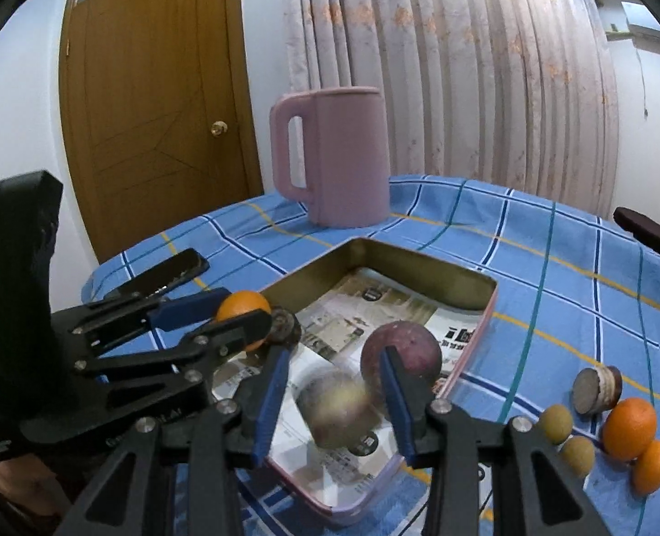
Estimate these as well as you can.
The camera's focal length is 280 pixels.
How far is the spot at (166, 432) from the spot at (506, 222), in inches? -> Straight-line distance, the spot at (166, 432) to the spot at (506, 222): 16.9 in.
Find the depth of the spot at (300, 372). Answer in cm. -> Relative to the camera, the spot at (300, 372) sits at a depth of 19.0 cm.
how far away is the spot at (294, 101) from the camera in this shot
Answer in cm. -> The range from the camera to the spot at (294, 101) is 33.2 cm.
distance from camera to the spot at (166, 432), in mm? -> From the lens, the spot at (166, 432) is about 62 mm away.
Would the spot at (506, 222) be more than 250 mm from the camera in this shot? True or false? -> True.
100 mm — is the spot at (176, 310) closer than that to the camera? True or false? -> False.
